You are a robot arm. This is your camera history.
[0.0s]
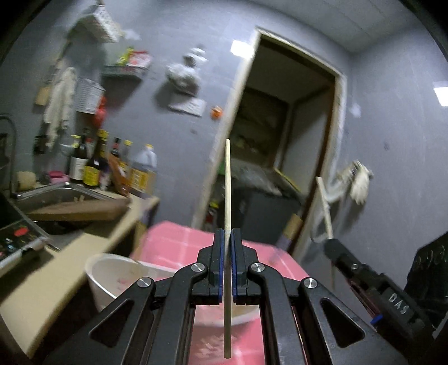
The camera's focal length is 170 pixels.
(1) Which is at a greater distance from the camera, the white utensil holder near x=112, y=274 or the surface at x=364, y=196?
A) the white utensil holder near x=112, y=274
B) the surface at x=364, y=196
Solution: B)
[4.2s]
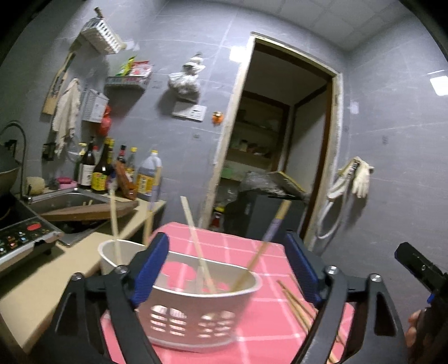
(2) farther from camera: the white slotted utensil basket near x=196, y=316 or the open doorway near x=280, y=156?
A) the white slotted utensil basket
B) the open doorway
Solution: B)
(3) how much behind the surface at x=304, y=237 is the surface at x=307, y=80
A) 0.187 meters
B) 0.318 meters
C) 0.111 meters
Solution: B)
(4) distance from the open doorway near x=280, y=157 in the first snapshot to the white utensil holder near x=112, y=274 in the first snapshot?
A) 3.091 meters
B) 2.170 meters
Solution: B)
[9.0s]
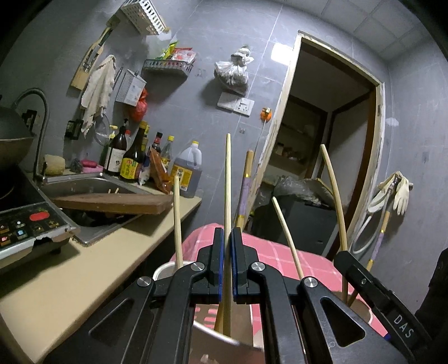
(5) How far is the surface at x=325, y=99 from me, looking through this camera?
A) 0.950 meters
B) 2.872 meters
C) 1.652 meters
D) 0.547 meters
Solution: C)
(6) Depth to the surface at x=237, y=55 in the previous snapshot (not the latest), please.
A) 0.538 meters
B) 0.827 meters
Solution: B)
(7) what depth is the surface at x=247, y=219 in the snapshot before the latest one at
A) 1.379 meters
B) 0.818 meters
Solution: A)
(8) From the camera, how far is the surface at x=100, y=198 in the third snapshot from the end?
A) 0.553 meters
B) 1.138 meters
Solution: A)
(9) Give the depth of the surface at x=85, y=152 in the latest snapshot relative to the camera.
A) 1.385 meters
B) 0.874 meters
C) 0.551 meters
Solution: C)
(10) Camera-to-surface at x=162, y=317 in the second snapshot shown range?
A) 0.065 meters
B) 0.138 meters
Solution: B)
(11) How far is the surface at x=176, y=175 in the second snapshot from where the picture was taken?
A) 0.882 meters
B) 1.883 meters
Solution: A)
